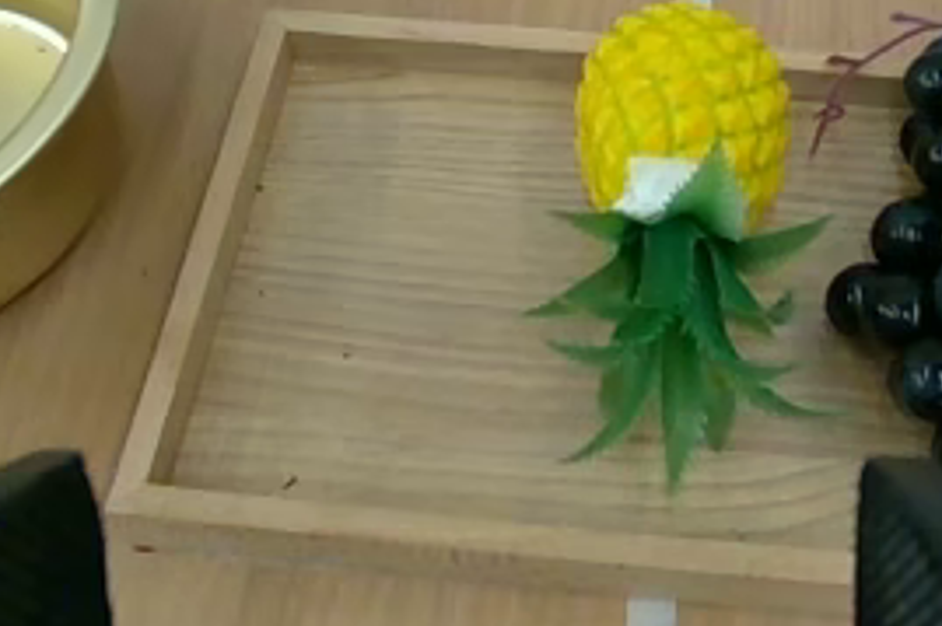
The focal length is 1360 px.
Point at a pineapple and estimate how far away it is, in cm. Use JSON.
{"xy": [681, 99], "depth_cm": 34.3}
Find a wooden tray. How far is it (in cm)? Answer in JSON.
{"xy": [355, 400], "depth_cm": 35.9}
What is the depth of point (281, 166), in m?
0.40
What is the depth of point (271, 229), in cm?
38.9
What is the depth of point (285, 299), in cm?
37.7
